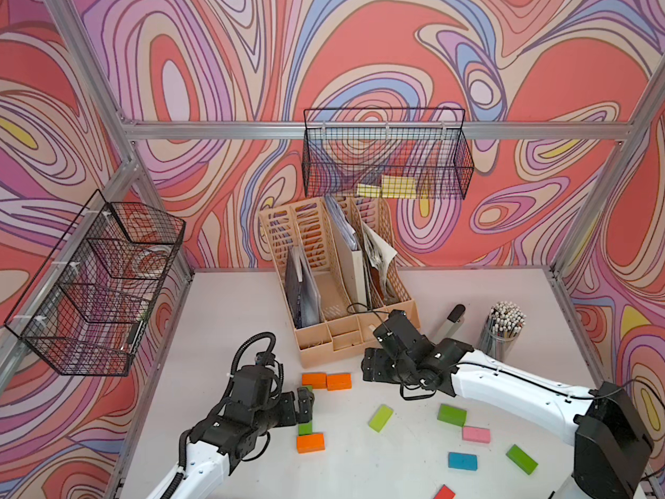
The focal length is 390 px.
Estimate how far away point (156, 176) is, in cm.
100.8
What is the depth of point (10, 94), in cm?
63.2
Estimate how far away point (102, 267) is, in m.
0.810
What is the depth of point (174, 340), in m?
1.075
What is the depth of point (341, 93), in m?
0.877
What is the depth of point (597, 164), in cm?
100.3
